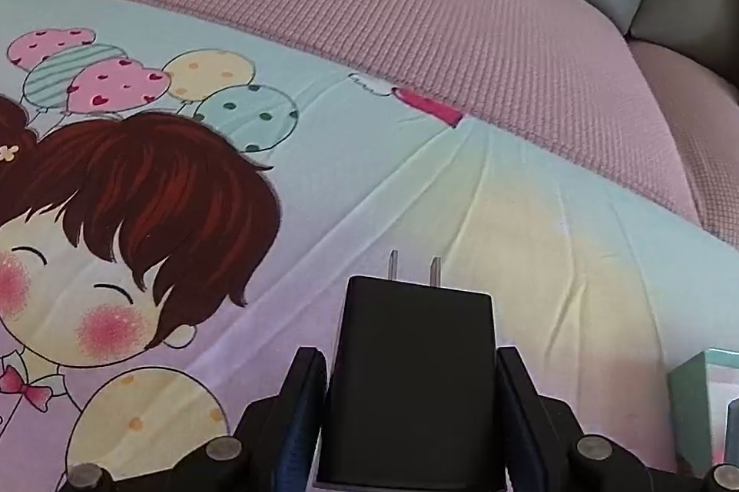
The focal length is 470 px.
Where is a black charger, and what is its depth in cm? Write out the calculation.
Pixel: (411, 417)
Edges: (333, 368), (495, 384)
Apparent size = sqrt((495 - 333)**2 + (384 - 368)**2) = 163 px
Actual size ~ 3.5 cm
Depth = focal length * actual size / apparent size = 470 * 3.5 / 163 = 10.1 cm
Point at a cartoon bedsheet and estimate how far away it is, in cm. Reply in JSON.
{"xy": [78, 222], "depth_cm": 17.3}
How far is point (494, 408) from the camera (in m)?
0.10
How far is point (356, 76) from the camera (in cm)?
30.8
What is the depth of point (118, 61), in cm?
24.1
